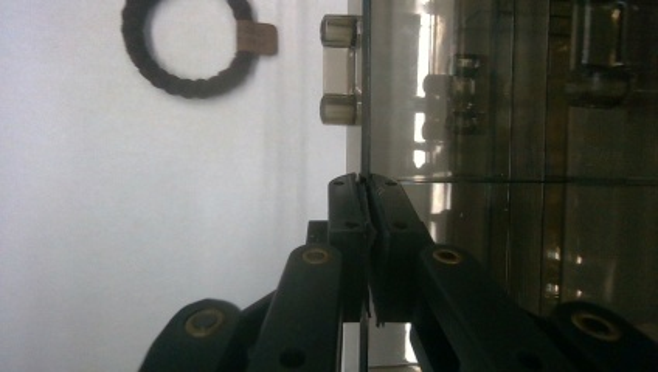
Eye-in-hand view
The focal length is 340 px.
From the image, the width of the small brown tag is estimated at 1.7 cm.
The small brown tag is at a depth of 15.3 cm.
